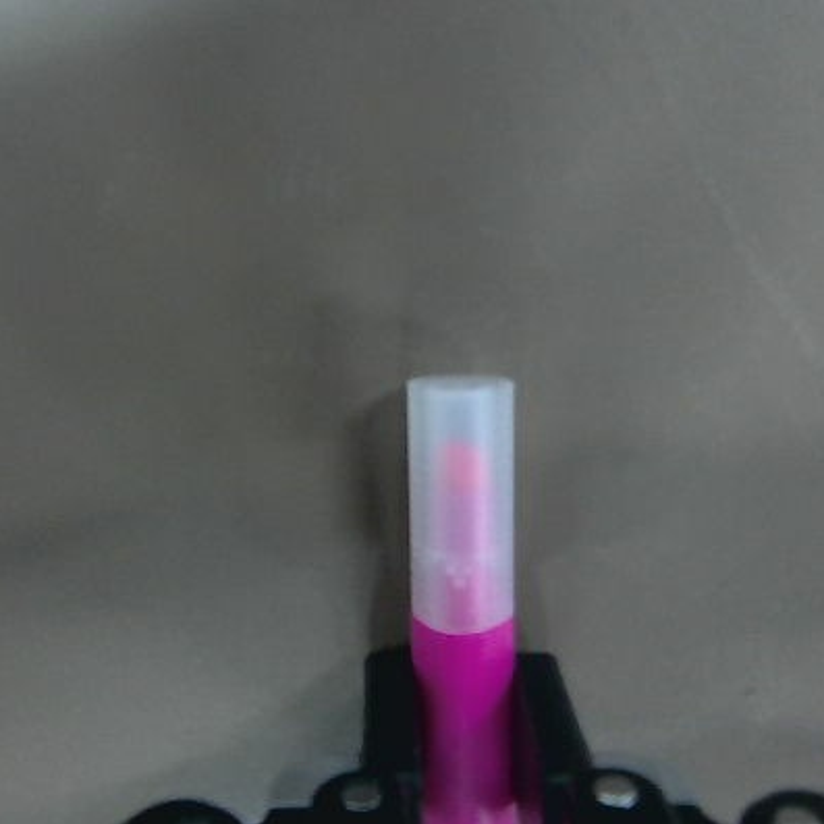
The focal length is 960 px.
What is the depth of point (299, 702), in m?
0.156
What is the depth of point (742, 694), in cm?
15.6
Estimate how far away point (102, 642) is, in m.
0.154
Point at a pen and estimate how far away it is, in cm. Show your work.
Location: (459, 416)
Endpoints: (415, 618), (512, 618)
Apparent size = 512 - 415 = 97 px
Physical size: about 1.4 cm
Distance from the camera = focal length * physical size / apparent size = 960 * 1.4 / 97 = 13.9 cm
